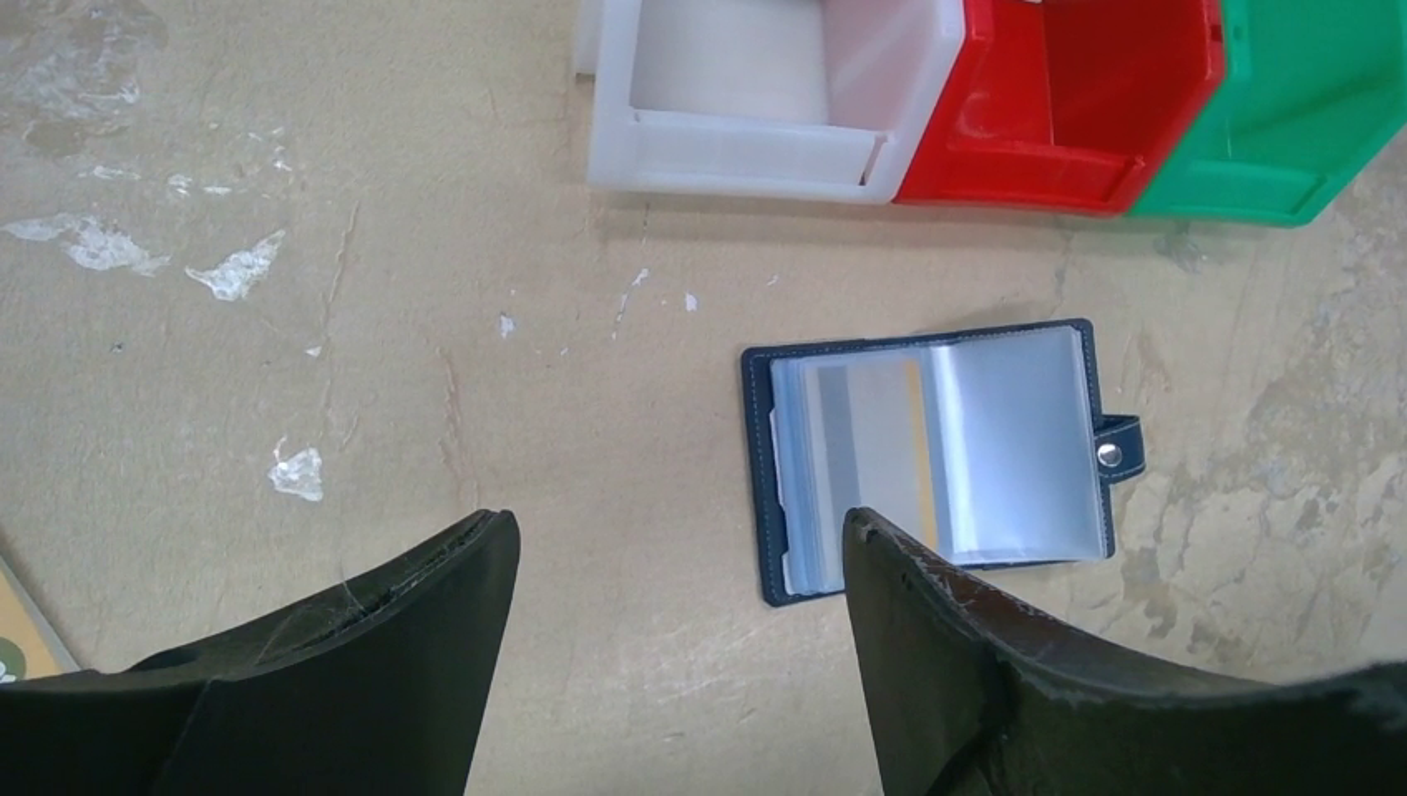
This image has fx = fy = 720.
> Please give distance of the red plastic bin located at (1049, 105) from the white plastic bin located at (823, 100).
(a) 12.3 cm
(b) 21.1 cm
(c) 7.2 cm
a
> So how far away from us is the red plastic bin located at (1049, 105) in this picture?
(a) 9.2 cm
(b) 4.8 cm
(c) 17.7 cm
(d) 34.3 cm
d
